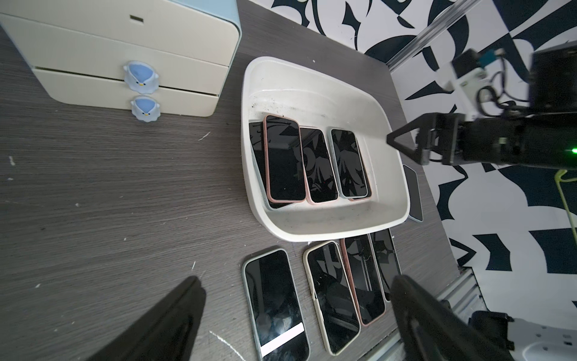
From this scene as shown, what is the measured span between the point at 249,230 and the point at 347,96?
13.47 inches

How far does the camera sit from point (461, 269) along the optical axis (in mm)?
638

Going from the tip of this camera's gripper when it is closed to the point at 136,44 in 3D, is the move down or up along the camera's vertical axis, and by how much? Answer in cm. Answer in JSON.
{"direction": "up", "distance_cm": 16.6}

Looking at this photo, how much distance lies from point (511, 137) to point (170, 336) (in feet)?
1.159

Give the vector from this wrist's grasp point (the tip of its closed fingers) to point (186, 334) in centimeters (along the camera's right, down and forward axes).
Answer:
(-4.5, 1.2, -1.1)

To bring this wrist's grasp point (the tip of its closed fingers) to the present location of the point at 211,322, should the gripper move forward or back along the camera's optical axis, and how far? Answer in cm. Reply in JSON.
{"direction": "forward", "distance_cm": 15.3}

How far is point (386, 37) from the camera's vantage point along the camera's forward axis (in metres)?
0.691

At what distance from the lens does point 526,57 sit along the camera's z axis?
51.9 cm

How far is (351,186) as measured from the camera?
0.422 m

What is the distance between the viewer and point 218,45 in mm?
212

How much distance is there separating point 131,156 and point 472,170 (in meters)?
0.837

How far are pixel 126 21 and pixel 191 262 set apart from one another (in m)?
0.241

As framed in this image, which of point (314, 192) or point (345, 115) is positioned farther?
point (345, 115)

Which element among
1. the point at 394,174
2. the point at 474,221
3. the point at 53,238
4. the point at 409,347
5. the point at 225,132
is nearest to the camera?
the point at 409,347

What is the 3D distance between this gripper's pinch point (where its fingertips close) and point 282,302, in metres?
0.235

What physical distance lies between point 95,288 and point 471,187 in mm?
862

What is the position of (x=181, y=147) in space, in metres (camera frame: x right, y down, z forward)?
(-0.161, -0.036, 0.290)

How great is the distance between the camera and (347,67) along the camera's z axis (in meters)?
0.608

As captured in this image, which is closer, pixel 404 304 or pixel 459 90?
pixel 404 304

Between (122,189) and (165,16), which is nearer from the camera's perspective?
(165,16)

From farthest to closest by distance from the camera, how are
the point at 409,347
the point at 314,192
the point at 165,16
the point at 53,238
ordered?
the point at 314,192 > the point at 53,238 > the point at 165,16 > the point at 409,347

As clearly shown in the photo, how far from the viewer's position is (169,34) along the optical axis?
18.9 cm

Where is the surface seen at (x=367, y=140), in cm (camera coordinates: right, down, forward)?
(18.3, -7.9, 50.0)

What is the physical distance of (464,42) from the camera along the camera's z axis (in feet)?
2.027

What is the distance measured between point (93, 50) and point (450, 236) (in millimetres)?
915

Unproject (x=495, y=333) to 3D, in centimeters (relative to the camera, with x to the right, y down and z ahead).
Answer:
(34.2, 25.2, 34.0)

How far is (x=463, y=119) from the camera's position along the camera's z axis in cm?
27.1
